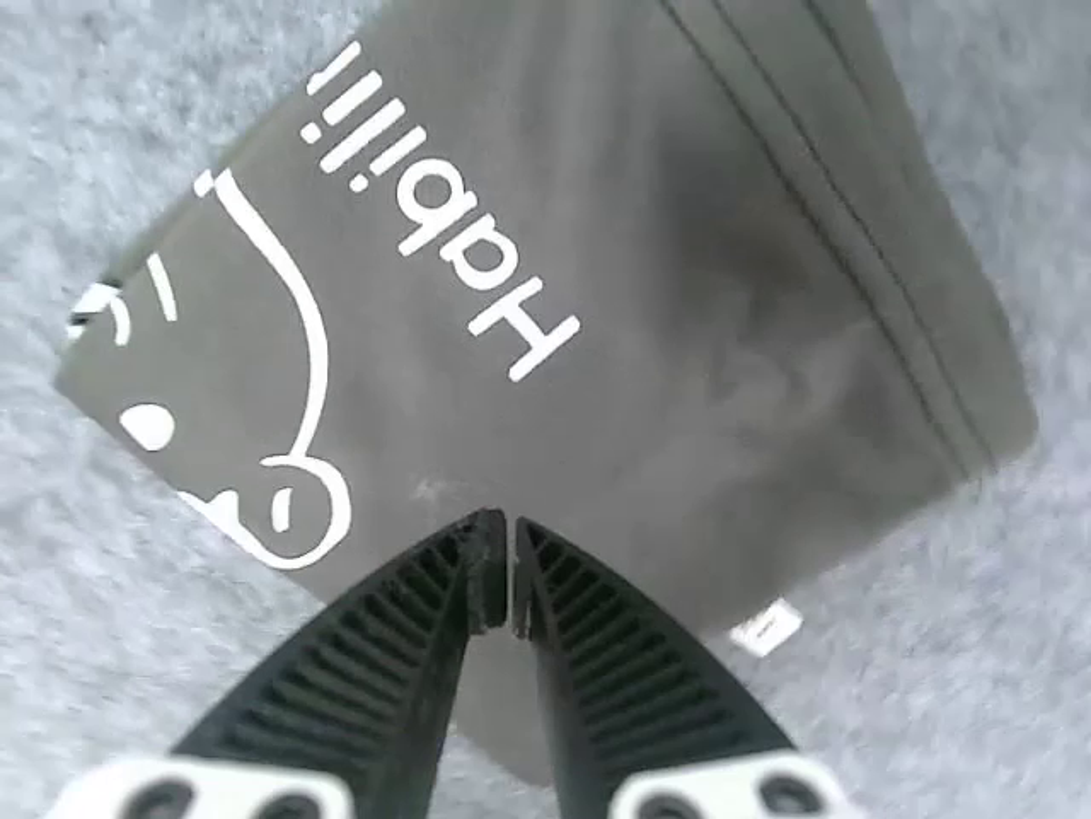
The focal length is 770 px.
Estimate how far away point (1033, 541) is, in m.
0.202
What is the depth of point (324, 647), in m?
0.097
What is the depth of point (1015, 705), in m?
0.225
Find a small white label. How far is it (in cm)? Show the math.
Location: (762, 632)
Edges: (741, 647), (796, 610)
Size in pixels = sqrt((796 - 741)**2 + (647 - 610)**2) = 66 px
Real size ~ 1.9 cm
Depth = focal length * real size / size in pixels = 770 * 1.9 / 66 = 22.2 cm
